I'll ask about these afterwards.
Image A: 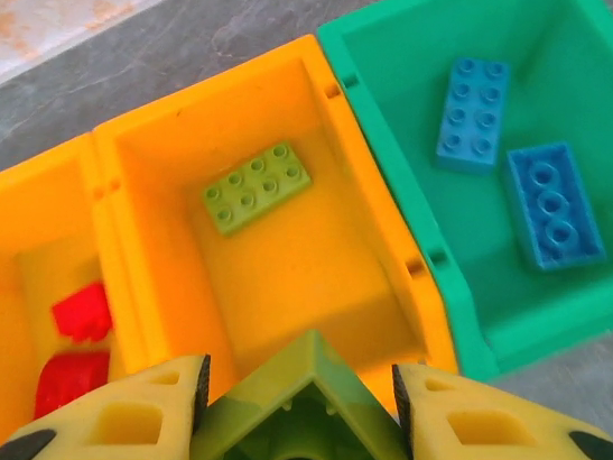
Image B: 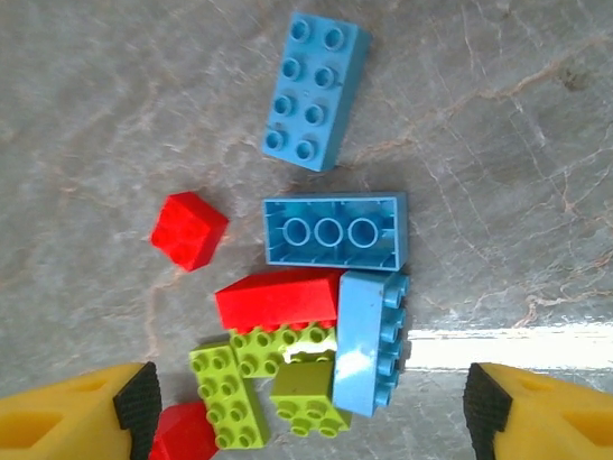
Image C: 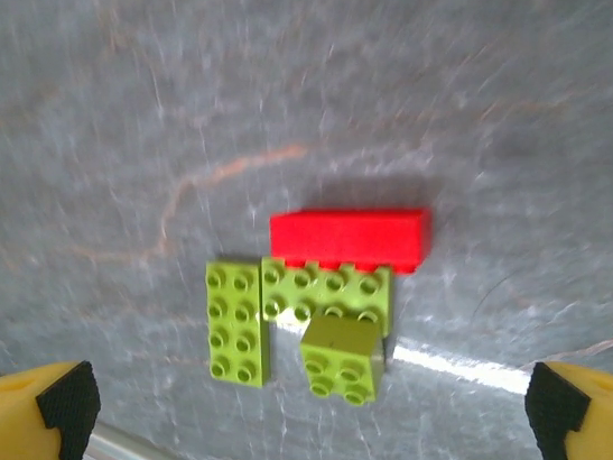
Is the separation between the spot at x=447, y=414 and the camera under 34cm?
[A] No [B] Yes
B
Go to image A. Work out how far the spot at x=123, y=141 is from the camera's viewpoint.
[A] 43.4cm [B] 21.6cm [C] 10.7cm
B
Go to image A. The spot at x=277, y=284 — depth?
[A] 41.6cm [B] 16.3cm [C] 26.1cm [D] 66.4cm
C
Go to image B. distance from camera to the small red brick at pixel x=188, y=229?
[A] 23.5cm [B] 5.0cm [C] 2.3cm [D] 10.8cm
A
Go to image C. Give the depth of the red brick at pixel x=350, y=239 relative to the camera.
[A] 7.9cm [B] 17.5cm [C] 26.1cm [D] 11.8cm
B
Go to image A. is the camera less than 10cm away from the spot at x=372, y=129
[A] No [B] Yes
A
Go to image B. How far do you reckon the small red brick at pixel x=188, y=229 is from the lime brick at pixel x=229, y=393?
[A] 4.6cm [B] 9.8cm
B
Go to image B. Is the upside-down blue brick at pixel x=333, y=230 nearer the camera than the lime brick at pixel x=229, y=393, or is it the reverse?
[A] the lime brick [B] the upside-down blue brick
B
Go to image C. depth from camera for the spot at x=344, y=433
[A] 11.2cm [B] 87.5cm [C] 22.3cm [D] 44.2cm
C
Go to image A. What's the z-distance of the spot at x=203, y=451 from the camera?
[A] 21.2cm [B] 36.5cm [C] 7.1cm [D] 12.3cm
C
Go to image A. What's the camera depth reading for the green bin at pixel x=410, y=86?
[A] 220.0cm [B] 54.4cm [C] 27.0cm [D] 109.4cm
C
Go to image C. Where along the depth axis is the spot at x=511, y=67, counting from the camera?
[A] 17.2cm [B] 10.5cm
A
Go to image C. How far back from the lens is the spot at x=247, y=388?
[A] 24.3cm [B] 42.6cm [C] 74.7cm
A
